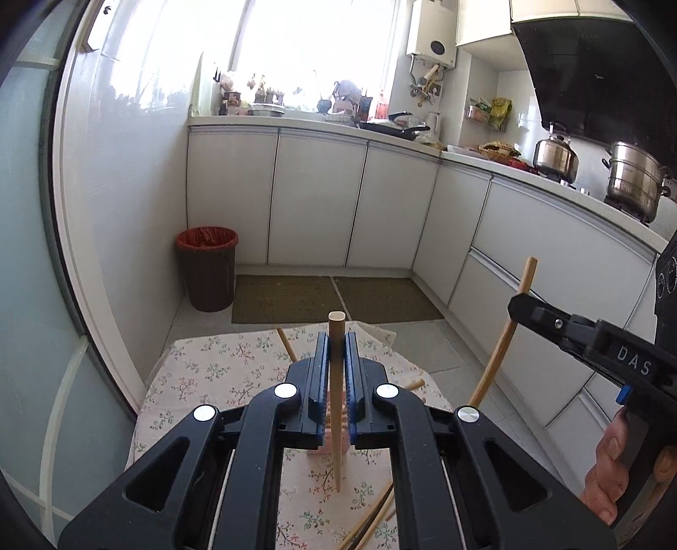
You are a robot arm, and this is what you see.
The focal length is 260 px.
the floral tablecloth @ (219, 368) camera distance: 46.7 centimeters
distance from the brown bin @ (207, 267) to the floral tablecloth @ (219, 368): 53.5 centimeters
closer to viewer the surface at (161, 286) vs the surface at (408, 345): the surface at (161, 286)
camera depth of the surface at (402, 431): 6.0 centimeters
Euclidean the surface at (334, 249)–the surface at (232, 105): 108.0 centimeters
